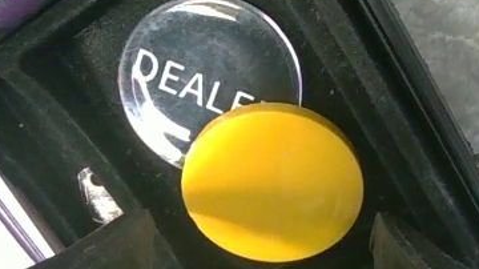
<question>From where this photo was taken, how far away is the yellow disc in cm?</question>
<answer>13.6</answer>
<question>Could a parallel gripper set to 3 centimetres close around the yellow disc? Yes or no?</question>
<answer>No</answer>
